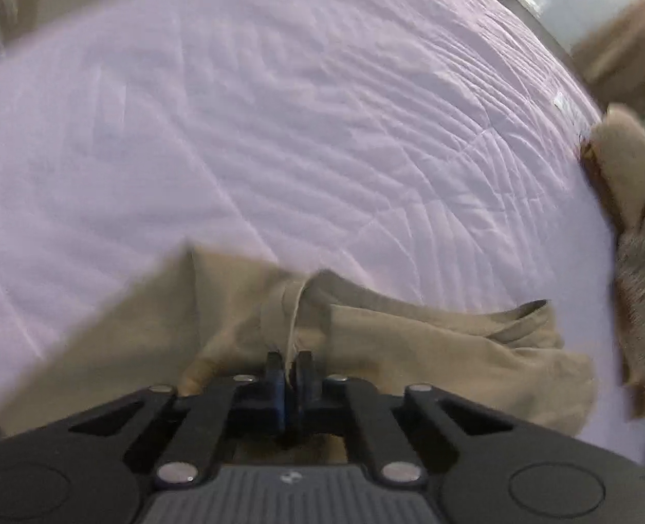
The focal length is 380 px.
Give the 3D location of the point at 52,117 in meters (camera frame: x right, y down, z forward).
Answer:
(-0.174, -0.097, 0.192)

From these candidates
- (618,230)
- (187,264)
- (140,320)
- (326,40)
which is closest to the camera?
(140,320)

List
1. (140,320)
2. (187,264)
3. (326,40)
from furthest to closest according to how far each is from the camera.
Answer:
(326,40) > (187,264) > (140,320)

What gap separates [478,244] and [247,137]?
0.192 metres

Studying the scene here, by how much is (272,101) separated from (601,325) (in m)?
0.393

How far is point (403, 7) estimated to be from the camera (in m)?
0.364

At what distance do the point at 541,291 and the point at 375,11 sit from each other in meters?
0.324

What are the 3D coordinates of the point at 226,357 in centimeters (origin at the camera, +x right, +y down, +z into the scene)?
(-3.7, 3.7, 14.1)

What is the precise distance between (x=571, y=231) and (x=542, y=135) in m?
0.120

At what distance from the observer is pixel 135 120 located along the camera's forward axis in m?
0.211

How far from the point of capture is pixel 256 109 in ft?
0.806

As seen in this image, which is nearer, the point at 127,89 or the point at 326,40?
the point at 127,89

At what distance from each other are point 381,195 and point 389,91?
107mm

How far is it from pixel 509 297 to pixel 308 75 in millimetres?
238

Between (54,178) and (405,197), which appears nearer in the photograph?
(54,178)

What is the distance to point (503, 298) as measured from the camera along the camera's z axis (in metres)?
0.285

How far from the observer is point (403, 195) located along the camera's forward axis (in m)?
0.272

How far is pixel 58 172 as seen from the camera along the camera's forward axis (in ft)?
0.603

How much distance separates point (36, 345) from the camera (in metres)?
0.155

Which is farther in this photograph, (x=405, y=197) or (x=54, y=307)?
(x=405, y=197)

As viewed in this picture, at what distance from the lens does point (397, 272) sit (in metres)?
0.252

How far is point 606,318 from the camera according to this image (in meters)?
0.341

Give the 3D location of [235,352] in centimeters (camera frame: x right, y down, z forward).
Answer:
(-3.3, 3.5, 14.2)
